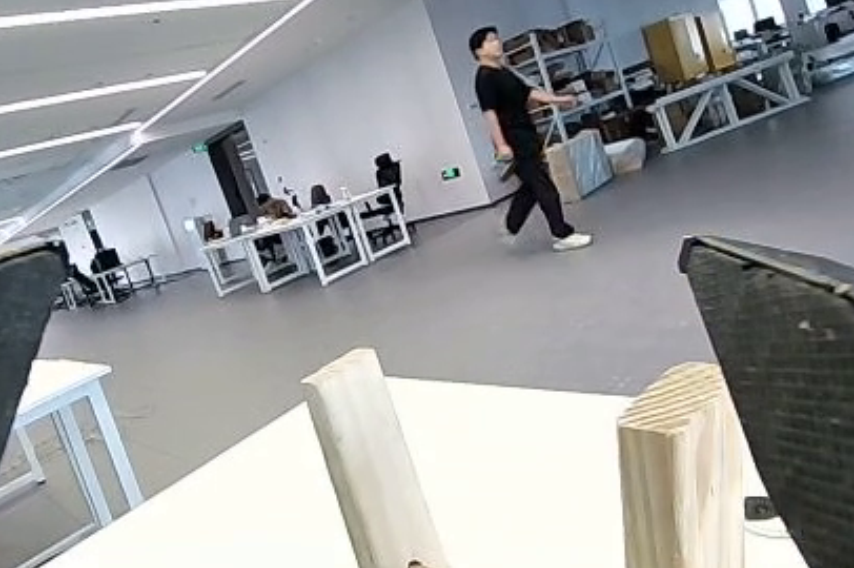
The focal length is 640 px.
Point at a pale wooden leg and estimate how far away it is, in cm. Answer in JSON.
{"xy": [678, 434], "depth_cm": 15.3}
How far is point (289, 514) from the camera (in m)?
0.659
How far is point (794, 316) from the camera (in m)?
0.071
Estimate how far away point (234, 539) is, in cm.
65.2
